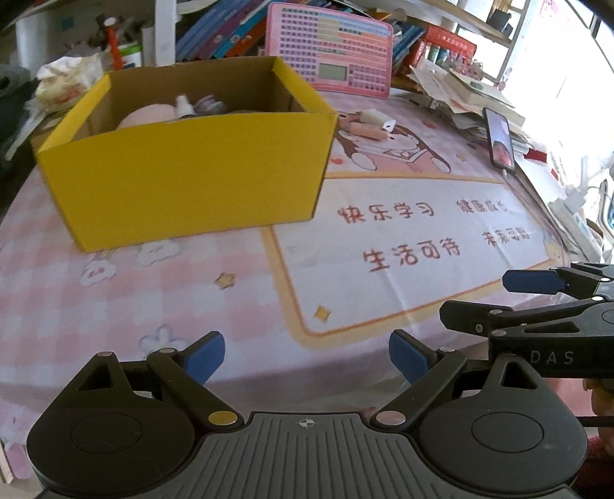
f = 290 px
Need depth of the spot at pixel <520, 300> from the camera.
283mm or so.
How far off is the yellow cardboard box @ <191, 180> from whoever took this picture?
205mm, roughly.
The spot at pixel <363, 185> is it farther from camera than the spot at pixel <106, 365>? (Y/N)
Y
